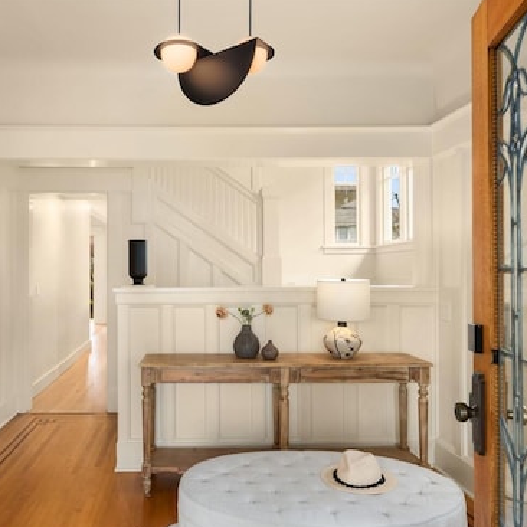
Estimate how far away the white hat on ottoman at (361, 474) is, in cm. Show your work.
Edge pixels: (325, 470), (392, 485)
Actual size ≈ 29.7 cm
Apparent size = √((392 - 325)² + (485 - 470)²) = 69 px
Focal length ≈ 500 px
Depth = focal length · actual size / apparent size = 500 · 29.7 / 69 = 215.2 cm
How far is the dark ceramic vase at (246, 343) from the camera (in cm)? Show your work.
Edge pixels: (246, 324), (246, 359)
Actual size ≈ 25.0 cm
Apparent size = 359 - 324 = 35 px
Depth = focal length · actual size / apparent size = 500 · 25.0 / 35 = 357.1 cm
